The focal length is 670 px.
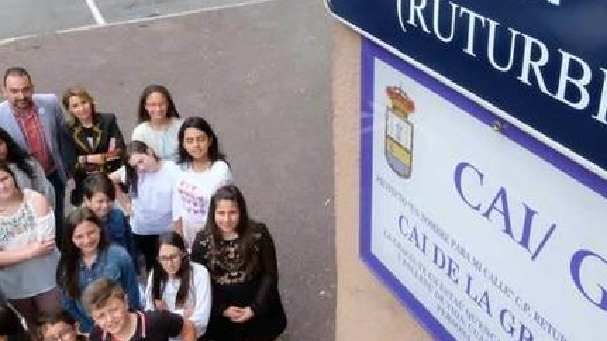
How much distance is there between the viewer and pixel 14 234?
370cm

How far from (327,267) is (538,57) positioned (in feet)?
13.1

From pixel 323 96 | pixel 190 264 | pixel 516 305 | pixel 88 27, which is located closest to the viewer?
pixel 516 305

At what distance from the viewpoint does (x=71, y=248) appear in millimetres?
3574

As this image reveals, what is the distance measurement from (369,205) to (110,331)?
176 centimetres

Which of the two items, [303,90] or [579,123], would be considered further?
[303,90]

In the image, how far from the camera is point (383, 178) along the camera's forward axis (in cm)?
167

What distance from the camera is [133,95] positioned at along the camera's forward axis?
7.29 meters

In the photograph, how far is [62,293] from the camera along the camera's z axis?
156 inches

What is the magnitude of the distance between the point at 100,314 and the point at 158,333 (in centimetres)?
30

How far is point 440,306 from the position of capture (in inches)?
63.6

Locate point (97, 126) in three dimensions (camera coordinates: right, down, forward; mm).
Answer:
(-1407, -303, 4459)

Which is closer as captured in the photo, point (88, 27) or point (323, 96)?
point (323, 96)

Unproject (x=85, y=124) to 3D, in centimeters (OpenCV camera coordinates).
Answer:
(-149, -31, 443)

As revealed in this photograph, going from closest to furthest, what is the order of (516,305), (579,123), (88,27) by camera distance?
1. (579,123)
2. (516,305)
3. (88,27)

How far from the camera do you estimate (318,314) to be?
4.59 m

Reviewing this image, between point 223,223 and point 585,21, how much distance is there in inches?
104

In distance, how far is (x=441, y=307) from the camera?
5.28 feet

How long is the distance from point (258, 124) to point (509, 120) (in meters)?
5.69

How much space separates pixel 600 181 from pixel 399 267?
2.38ft

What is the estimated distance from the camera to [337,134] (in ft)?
5.96

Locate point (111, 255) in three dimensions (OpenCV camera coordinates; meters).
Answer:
(-1.03, 0.45, 3.58)

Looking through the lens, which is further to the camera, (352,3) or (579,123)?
(352,3)
